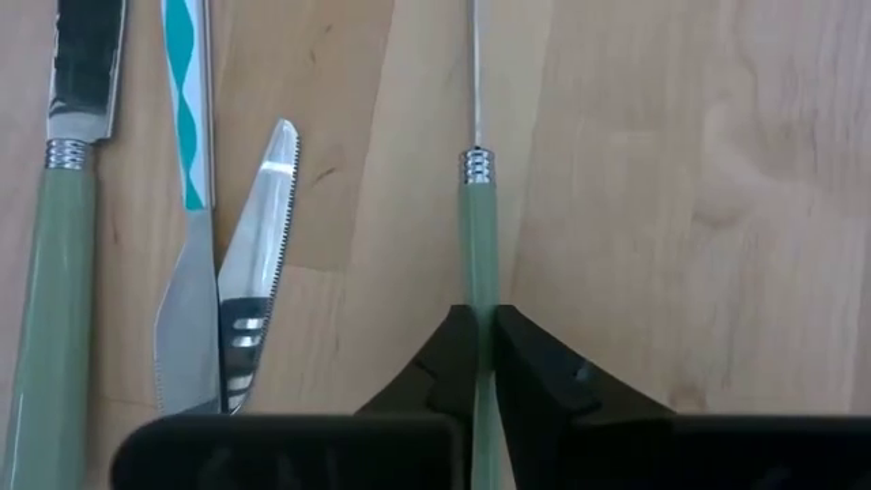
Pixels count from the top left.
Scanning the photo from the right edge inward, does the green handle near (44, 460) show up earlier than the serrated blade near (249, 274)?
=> No
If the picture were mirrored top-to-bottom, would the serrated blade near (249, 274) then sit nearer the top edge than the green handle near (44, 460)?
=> No
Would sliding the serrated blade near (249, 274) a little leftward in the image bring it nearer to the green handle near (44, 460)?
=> Yes
